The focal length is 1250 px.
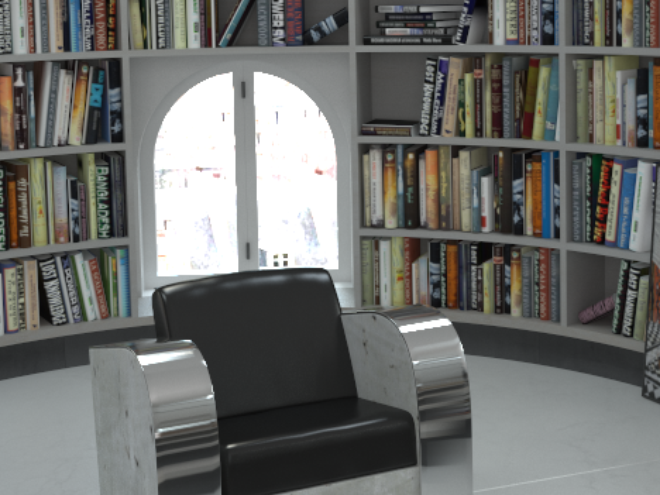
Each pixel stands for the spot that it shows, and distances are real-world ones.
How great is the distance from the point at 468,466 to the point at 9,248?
249cm

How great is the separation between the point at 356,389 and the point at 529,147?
172 cm

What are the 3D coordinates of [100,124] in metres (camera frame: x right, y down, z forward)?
(-0.98, -0.53, 5.43)

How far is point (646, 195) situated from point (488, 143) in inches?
27.8

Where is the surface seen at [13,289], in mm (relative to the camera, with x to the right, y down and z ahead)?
(-1252, 160, 5108)

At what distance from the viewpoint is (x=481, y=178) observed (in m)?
5.08

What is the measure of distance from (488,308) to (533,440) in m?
1.01

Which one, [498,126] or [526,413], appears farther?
[498,126]

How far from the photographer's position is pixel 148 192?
18.8 feet

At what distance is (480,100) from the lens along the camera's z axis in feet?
16.5

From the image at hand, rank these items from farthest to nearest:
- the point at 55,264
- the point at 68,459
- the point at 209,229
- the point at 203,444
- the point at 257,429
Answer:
the point at 209,229 → the point at 55,264 → the point at 68,459 → the point at 257,429 → the point at 203,444

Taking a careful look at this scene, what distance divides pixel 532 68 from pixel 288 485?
2374mm

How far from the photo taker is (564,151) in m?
4.82

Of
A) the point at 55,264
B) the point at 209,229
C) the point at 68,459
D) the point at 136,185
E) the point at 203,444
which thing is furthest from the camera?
the point at 209,229

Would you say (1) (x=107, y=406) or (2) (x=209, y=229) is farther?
(2) (x=209, y=229)

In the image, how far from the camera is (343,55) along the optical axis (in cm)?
550

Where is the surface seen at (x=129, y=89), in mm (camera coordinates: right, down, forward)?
(-820, -646, 5129)

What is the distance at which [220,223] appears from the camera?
3074cm

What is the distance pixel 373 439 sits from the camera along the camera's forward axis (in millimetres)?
3182

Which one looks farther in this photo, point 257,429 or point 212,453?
point 257,429

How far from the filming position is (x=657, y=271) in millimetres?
4517

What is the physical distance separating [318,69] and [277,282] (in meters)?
2.10

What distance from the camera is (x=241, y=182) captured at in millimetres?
5736
